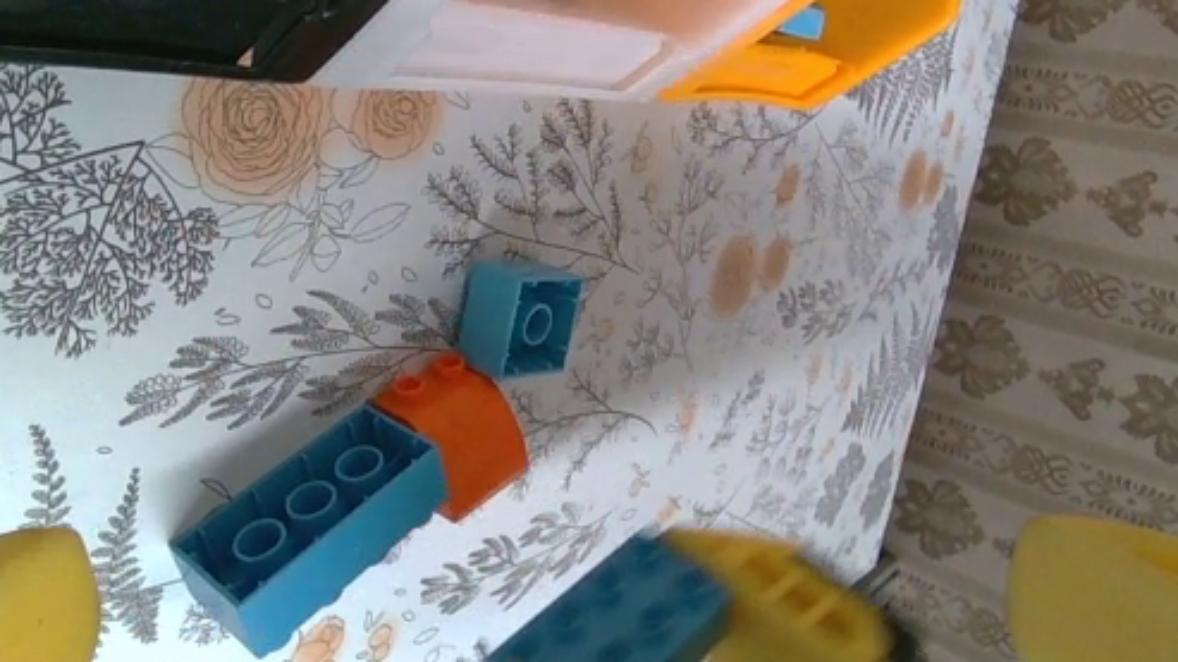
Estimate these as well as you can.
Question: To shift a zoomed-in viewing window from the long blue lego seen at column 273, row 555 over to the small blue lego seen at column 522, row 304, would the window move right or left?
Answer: Right.

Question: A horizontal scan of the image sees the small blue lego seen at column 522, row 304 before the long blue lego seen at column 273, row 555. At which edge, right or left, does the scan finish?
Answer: Left.

